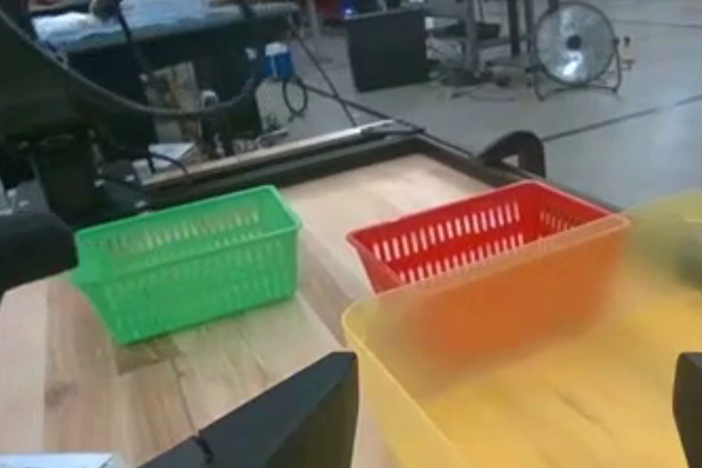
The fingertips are 0.17 m off the table.
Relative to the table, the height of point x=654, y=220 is 0.05 m.
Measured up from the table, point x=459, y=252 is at 0.02 m.
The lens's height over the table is 0.24 m.
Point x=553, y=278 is 0.04 m above the table.
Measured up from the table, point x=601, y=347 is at 0.00 m.
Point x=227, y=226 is 0.03 m above the table.
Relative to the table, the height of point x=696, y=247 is 0.03 m.
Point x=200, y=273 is 0.04 m above the table.
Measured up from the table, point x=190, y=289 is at 0.03 m.
